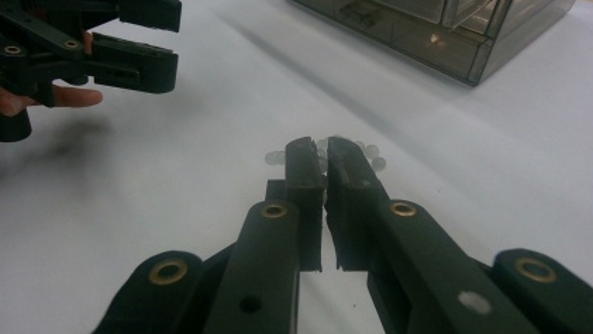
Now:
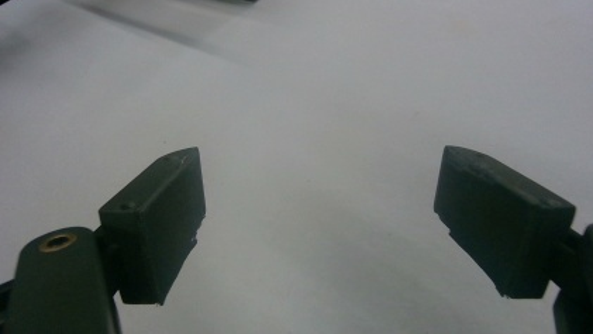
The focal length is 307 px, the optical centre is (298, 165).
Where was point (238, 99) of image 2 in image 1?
hidden
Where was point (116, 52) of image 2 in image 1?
[277, 110]
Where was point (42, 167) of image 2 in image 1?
hidden
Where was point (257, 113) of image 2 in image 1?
hidden
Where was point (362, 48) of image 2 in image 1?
out of view
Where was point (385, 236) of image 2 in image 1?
out of view
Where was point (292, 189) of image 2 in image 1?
out of view
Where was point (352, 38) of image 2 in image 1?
out of view
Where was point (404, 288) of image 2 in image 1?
out of view
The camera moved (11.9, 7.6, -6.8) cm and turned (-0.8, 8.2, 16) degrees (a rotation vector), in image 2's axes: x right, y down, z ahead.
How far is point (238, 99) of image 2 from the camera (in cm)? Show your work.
Same point in image 1: hidden, so can't triangulate
Estimated depth ~ 23.3 cm
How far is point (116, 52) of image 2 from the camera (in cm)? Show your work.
Same point in image 1: (277, 110)
Lens distortion: small
Without the rotation = (277, 110) rotated by (0.8, -8.2, -16) degrees = (217, 119)
Shift in x = 217 - 116 = 101 px
Pixels from centre = 217 - 298 = -81 px
Depth = (focal length * move right - pixels from centre * move ahead) / shift = (307 * 11.9 - (-81) * (-6.8)) / 101 = (3653.3 - 550.8) / 101 = 3102.5 / 101 = 30.7 cm
